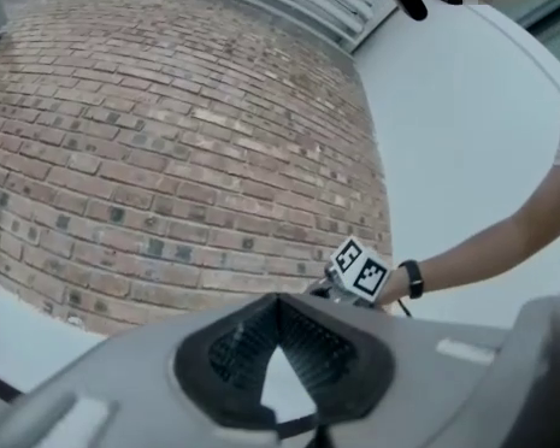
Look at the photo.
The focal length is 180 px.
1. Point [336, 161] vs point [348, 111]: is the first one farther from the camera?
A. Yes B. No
B. No
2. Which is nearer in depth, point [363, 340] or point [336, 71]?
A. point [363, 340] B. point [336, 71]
A. point [363, 340]
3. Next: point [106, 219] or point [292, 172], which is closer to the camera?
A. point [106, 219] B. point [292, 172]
A. point [106, 219]
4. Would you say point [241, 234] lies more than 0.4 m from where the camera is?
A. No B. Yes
B. Yes
